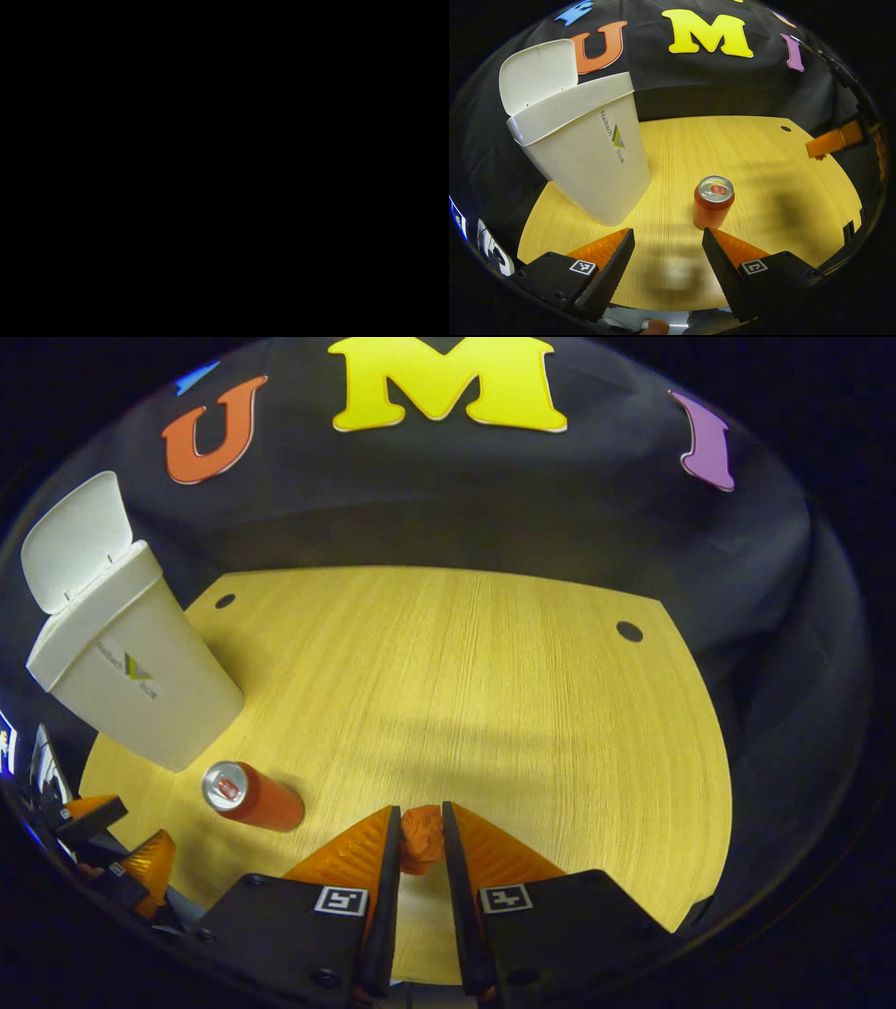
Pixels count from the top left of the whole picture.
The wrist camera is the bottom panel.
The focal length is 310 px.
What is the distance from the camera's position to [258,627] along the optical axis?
0.45 m

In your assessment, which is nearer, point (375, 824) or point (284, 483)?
point (375, 824)

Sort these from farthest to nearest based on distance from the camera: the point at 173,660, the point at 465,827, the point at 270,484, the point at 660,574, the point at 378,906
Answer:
the point at 660,574 > the point at 270,484 > the point at 173,660 > the point at 465,827 > the point at 378,906

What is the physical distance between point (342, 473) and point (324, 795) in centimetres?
54.1

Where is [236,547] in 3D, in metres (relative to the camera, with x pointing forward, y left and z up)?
(0.493, 0.469, 0.334)

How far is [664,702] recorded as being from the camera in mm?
366

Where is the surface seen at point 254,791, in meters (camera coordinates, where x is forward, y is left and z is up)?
(0.183, 0.151, -0.106)

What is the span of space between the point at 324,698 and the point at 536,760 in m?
0.27

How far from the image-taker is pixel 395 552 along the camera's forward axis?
52.7cm

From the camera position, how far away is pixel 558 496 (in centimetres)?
37.8

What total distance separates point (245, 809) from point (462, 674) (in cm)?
30.6

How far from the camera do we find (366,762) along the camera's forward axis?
306 millimetres

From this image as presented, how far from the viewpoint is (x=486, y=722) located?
0.34 m

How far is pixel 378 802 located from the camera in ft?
0.91

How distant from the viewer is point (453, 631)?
0.45 meters

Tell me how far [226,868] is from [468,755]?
336mm

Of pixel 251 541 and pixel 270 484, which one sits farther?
pixel 251 541
